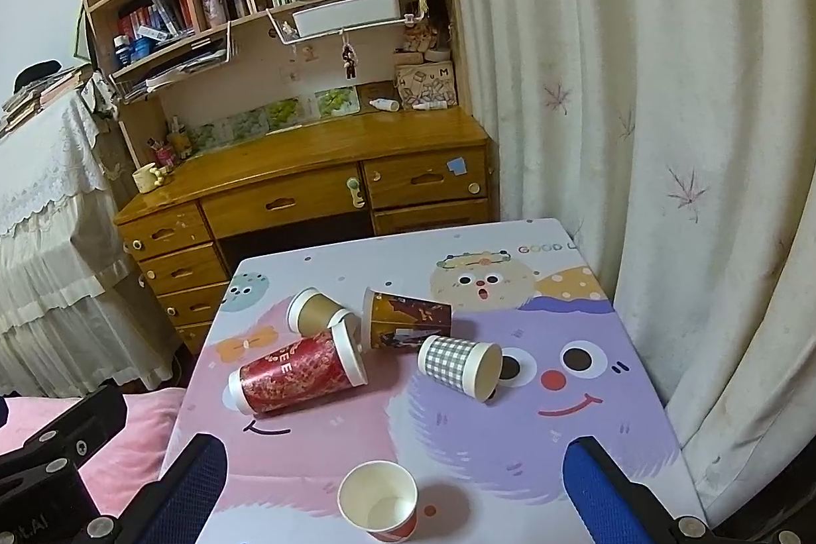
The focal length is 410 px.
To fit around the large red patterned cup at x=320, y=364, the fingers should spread 9.2 cm.
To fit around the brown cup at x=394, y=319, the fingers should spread 8.8 cm.
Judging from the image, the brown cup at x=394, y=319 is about 14.8 cm long.
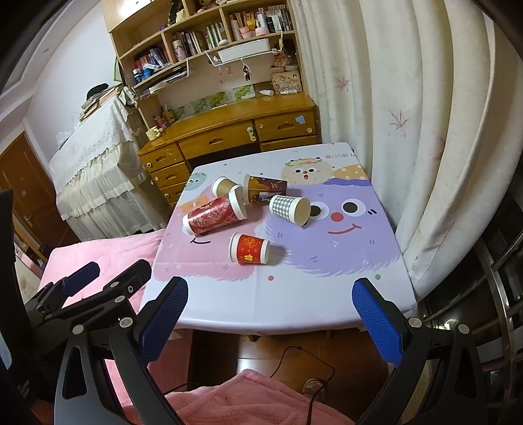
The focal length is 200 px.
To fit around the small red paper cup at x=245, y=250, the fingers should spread 7.6 cm.
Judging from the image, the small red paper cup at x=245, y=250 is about 10.9 cm long.
